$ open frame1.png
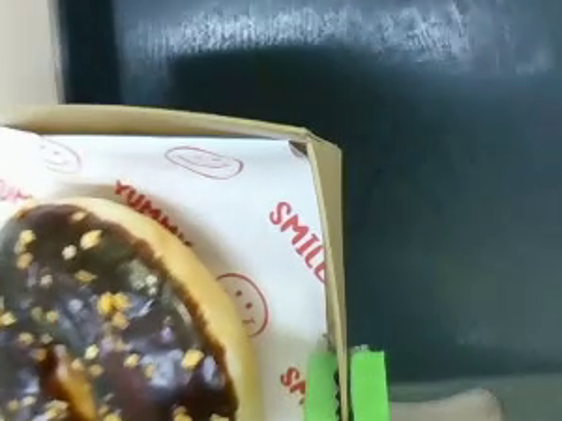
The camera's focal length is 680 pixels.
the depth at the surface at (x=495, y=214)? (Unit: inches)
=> Its depth is about 11.4 inches.
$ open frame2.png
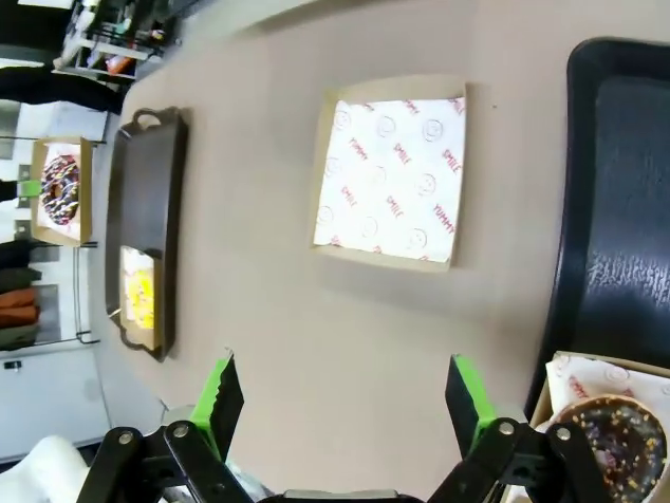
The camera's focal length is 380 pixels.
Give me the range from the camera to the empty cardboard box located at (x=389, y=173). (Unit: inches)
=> It's roughly 12.4 inches from the lens.
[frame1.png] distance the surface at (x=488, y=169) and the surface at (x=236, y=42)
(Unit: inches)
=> 4.7 inches
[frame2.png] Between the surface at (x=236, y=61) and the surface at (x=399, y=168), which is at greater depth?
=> Looks like the surface at (x=236, y=61).
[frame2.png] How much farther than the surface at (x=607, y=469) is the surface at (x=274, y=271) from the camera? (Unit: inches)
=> 9.0 inches, approximately.
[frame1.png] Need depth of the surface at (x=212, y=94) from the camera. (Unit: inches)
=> About 11.3 inches from the camera.
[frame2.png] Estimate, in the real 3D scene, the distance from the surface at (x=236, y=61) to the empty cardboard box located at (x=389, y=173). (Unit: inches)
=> I get 11.2 inches.
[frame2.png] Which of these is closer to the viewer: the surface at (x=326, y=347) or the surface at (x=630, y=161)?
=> That would be the surface at (x=630, y=161).
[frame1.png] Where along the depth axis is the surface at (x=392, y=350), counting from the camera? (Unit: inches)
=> Maybe 12.3 inches.
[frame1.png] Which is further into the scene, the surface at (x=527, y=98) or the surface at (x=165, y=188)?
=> The surface at (x=527, y=98) is the more distant one.
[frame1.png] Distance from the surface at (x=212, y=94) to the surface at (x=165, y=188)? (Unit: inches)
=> Around 5.8 inches, point to point.
